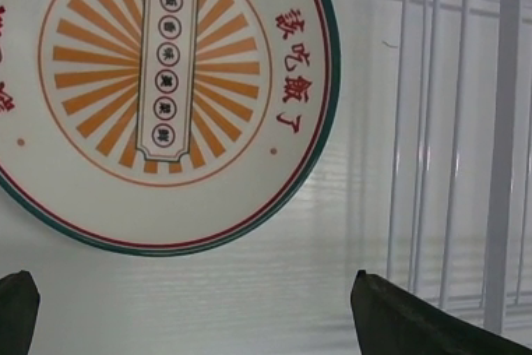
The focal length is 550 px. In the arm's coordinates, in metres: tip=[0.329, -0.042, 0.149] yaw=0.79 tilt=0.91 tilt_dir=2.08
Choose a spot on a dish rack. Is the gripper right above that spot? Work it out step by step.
Dish rack: pixel (522, 162)
Going straight down, the gripper lands at: (114, 253)
Gap right in the picture ≈ 0.290 m
Gap up in the picture ≈ 0.052 m
Picture right, in the arm's axes = (cos(yaw), sin(yaw)) = (cos(0.79), sin(0.79)) = (0.704, 0.710)
Picture up, in the arm's axes = (-sin(yaw), cos(yaw)) = (-0.710, 0.704)
Move = gap right × picture right + gap up × picture up = 0.290 × (0.704, 0.710) + 0.052 × (-0.710, 0.704) = (0.167, 0.243) m
Goal = tip + move = (0.329, -0.042) + (0.167, 0.243) = (0.496, 0.201) m
Distance to move = √(0.167² + 0.243²) = 0.295 m
Lined up (within 0.02 m)? 0.295 ≥ 0.02, so no
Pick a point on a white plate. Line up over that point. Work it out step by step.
White plate: pixel (141, 60)
Going straight down, the gripper lands at: (114, 253)
Gap right in the picture ≈ 0.017 m
Gap up in the picture ≈ 0.097 m
Picture right, in the arm's axes = (cos(yaw), sin(yaw)) = (cos(0.79), sin(0.79)) = (0.704, 0.710)
Picture up, in the arm's axes = (-sin(yaw), cos(yaw)) = (-0.710, 0.704)
Move = gap right × picture right + gap up × picture up = 0.017 × (0.704, 0.710) + 0.097 × (-0.710, 0.704) = (-0.057, 0.080) m
Goal = tip + move = (0.329, -0.042) + (-0.057, 0.080) = (0.272, 0.038) m
Distance to move = √((-0.057)² + 0.080²) = 0.098 m
Already lined up (within 0.02 m)? 0.098 ≥ 0.02, so no
